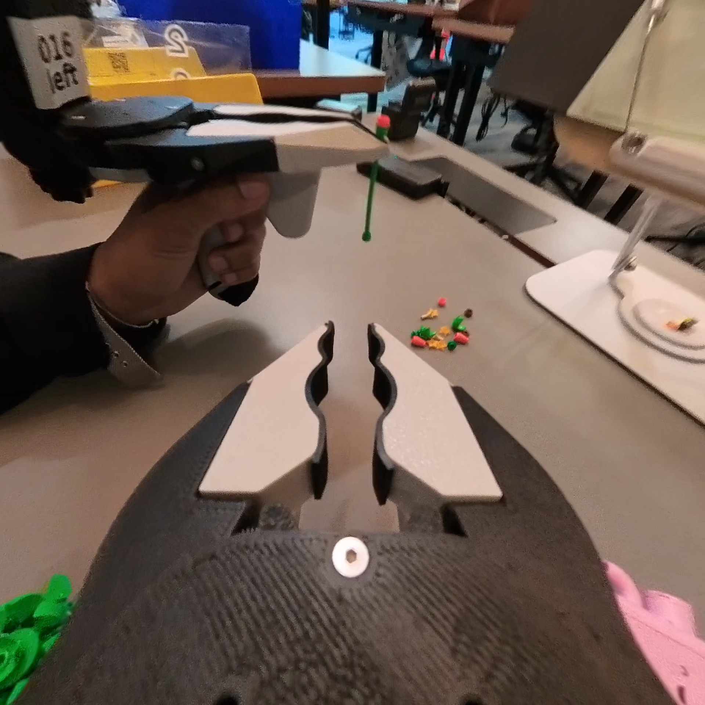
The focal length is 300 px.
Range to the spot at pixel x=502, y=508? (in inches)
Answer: 2.4 inches
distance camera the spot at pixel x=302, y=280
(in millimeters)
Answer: 301 millimeters
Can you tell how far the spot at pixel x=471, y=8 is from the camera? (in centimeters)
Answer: 156.4 centimeters
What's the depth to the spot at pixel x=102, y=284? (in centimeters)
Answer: 17.4 centimeters
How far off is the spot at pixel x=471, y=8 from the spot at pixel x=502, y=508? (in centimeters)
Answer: 245.7 centimeters
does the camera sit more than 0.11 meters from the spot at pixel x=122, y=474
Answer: Yep
